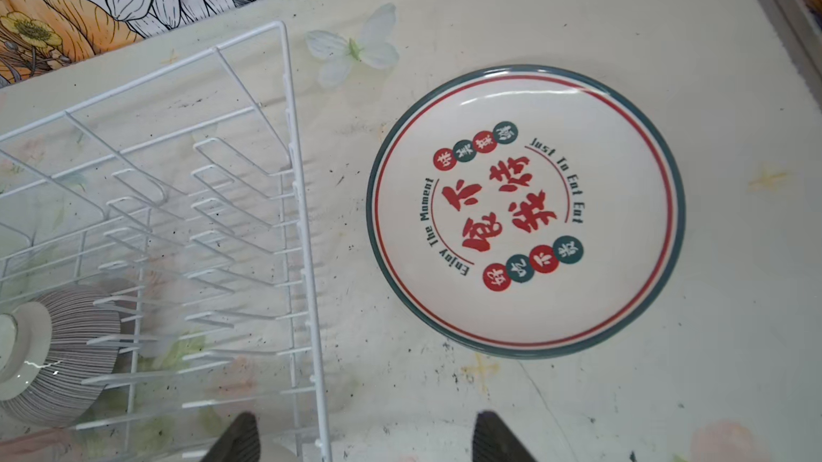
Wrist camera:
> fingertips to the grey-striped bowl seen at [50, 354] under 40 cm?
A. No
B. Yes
B
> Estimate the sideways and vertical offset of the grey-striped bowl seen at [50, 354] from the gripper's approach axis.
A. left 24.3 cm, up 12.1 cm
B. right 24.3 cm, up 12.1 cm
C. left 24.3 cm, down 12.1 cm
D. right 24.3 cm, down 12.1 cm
C
